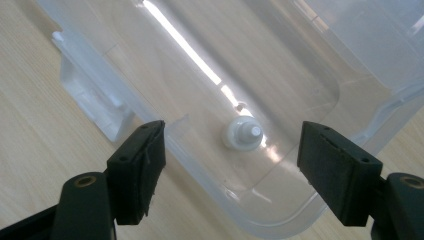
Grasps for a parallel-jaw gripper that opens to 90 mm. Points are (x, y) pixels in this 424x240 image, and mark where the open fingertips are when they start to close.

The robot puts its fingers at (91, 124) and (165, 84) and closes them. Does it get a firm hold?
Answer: Yes

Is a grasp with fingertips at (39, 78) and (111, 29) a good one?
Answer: Yes

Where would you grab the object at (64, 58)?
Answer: [[81, 116], [135, 43]]

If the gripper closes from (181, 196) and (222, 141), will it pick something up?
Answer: No

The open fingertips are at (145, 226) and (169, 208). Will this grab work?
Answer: No

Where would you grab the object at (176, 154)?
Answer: [[166, 163], [195, 140]]

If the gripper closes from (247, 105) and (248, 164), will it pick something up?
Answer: Yes

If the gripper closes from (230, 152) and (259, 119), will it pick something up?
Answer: Yes

